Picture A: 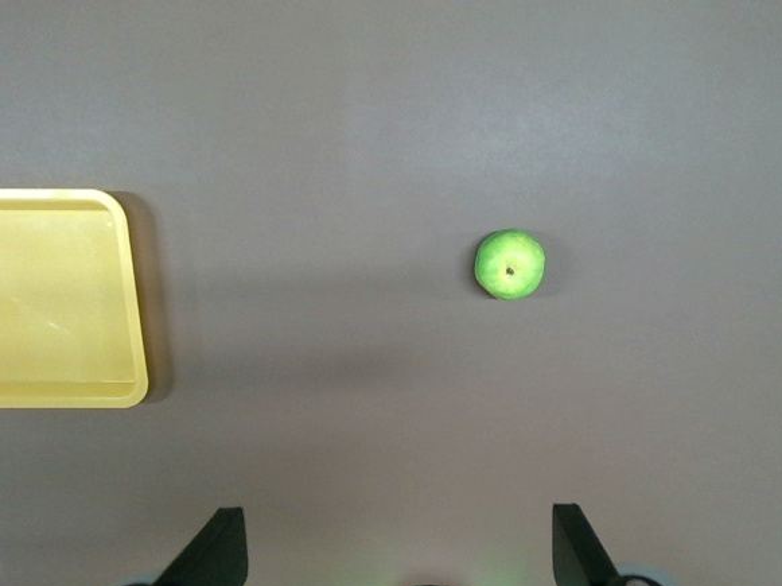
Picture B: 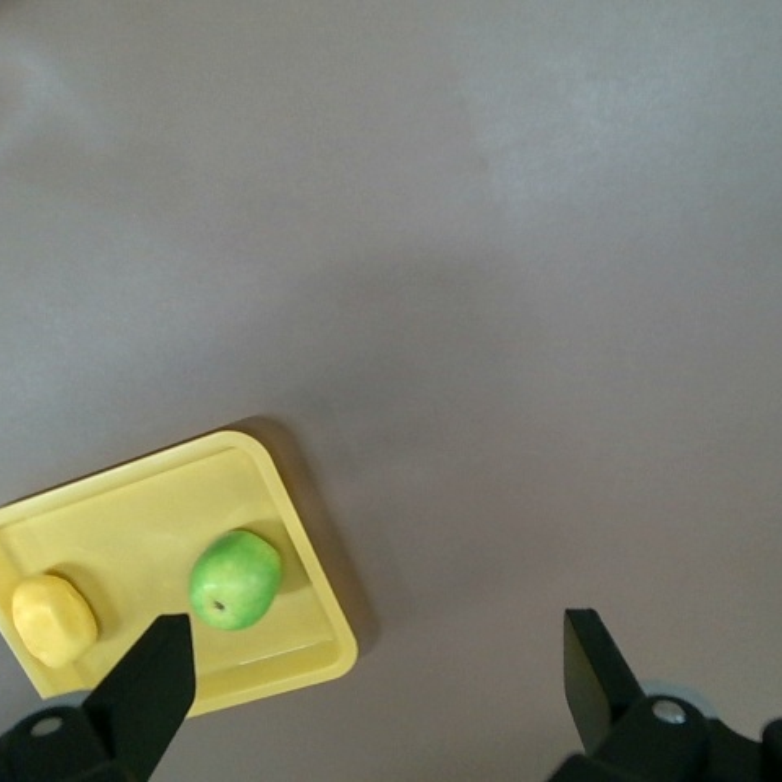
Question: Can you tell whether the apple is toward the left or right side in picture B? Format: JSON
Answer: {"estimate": "left"}

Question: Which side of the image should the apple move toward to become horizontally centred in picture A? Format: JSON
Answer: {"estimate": "left"}

